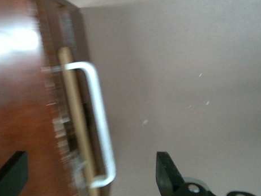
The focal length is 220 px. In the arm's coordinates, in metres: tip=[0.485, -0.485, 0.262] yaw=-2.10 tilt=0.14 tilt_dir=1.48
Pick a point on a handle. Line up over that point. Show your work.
Handle: pixel (99, 123)
Going straight down, the gripper lands at: (117, 91)
Error right in the image ≈ -0.013 m
Error up in the image ≈ -0.013 m
Image right, in the arm's axes = (cos(yaw), sin(yaw)) = (cos(-2.10), sin(-2.10)) = (-0.505, -0.863)
Image up, in the arm's axes = (-sin(yaw), cos(yaw)) = (0.863, -0.505)
Move = error right * image right + error up * image up = -0.013 * (-0.505, -0.863) + (-0.013) * (0.863, -0.505) = (-0.005, 0.018) m
Target = tip + move = (0.485, -0.485) + (-0.005, 0.018) = (0.480, -0.467) m
Length of the move = sqrt((-0.005)^2 + 0.018^2) = 0.019 m
Lined up already (within 0.02 m)? 0.019 < 0.02, so yes
